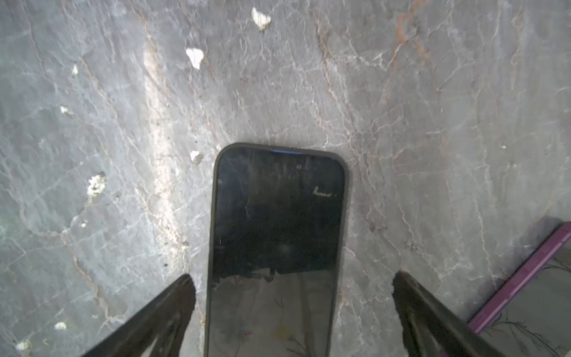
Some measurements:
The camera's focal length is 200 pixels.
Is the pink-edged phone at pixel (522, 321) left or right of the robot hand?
Right
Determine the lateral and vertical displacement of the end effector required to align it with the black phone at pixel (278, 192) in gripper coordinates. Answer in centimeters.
Left 0.6cm and up 2.8cm
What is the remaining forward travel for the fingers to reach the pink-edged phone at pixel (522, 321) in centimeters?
2.1cm
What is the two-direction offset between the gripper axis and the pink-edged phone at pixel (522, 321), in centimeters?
Right 16.7cm and down 7.0cm
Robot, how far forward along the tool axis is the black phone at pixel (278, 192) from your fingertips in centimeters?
3.3cm
